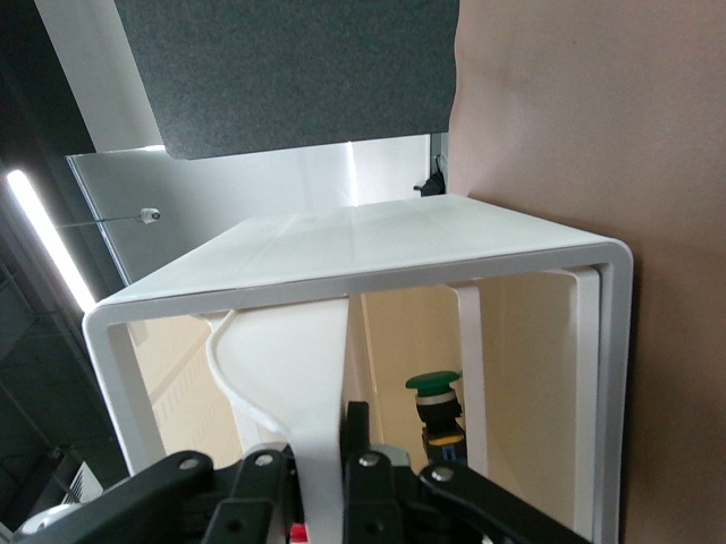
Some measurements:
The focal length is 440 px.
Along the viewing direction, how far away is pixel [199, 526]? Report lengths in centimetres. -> About 10 centimetres.
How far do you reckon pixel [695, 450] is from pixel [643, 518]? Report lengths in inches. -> 3 inches or so.
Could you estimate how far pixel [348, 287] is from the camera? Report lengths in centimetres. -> Close to 23 centimetres.
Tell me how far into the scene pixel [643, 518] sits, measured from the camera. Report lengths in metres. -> Somewhere near 0.25 metres.
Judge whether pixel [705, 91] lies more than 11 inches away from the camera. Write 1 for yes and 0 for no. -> 0
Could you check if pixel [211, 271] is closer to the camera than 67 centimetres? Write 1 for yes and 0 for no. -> 1
